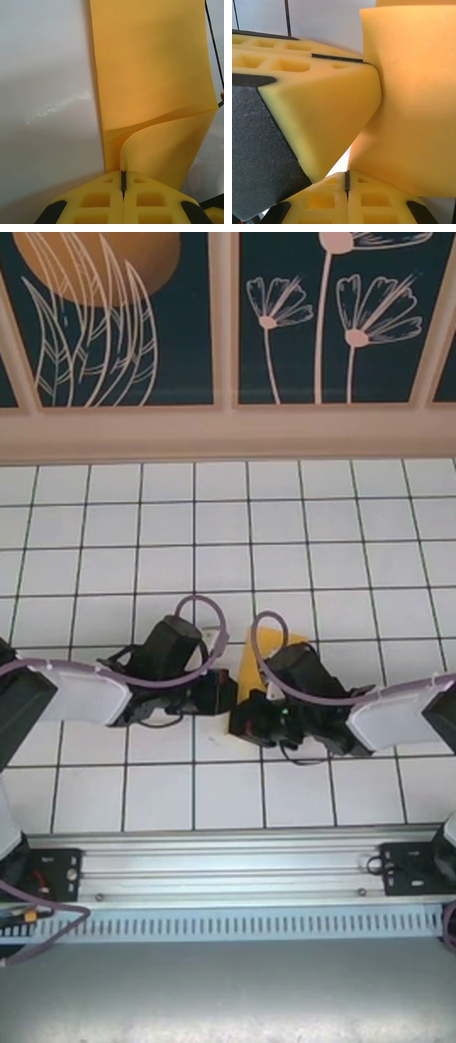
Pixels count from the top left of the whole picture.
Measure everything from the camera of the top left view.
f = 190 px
Does the hand's line of travel pass the paper at pixel <149, 70> at a distance of 0.03 m or less?
(a) Yes
(b) No
Answer:
b
What advance is still needed to bring the fingertips level with the paper at pixel <149, 70>?
(a) 0.038 m
(b) 0.021 m
Answer:
a
